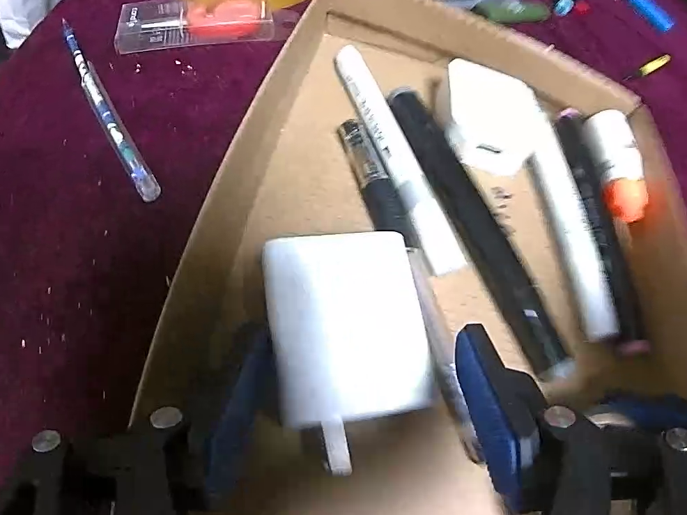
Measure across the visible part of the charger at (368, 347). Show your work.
Actual size ≈ 4.4 cm
Edge pixels: (275, 360), (427, 340)
Apparent size = sqrt((427 - 275)^2 + (360 - 340)^2) = 153 px
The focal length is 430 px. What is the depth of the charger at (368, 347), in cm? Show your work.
Depth = focal length * actual size / apparent size = 430 * 4.4 / 153 = 12.4 cm
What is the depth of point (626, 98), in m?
0.221
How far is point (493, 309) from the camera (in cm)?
16.3
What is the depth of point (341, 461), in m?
0.108
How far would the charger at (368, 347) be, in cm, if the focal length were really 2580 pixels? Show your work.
Depth = focal length * actual size / apparent size = 2580 * 4.4 / 153 = 74.2 cm
